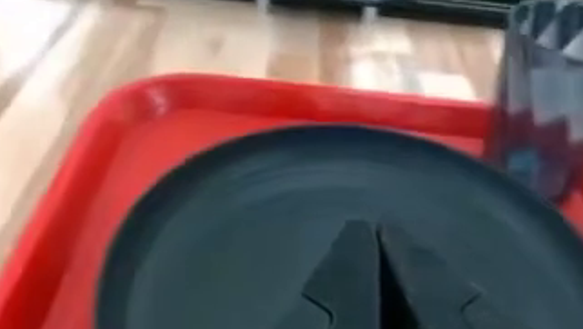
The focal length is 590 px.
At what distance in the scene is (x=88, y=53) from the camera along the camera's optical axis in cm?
48.5

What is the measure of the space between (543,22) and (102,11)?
383 millimetres

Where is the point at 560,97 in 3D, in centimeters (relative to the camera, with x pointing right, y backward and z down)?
(15.8, -33.8, -3.9)

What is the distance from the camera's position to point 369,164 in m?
0.368

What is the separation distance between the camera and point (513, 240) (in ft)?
1.110

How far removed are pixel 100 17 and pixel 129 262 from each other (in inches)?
12.77

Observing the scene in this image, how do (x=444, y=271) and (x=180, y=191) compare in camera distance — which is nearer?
(x=444, y=271)

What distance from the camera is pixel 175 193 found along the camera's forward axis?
32.2 centimetres

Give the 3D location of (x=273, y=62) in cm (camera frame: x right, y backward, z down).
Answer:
(-1.5, -50.1, -8.7)

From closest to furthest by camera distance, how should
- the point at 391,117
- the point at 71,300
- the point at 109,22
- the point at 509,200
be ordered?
the point at 71,300
the point at 509,200
the point at 391,117
the point at 109,22

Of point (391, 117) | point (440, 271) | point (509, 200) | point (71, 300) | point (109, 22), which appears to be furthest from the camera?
point (109, 22)

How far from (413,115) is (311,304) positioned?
1.242 ft

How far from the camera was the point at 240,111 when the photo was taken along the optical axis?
17.09 inches

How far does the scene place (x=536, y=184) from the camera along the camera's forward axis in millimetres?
376

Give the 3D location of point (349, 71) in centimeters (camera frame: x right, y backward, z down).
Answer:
(5.0, -49.8, -7.9)

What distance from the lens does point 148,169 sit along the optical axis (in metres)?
0.379

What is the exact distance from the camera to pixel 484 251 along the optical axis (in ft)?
1.097

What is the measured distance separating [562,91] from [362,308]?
31.0 centimetres

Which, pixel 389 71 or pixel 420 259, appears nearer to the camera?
pixel 420 259

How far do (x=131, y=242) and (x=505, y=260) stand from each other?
20.3cm

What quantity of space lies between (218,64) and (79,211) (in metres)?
0.200

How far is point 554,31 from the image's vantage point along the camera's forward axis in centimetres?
38.1

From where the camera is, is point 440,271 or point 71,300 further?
point 71,300
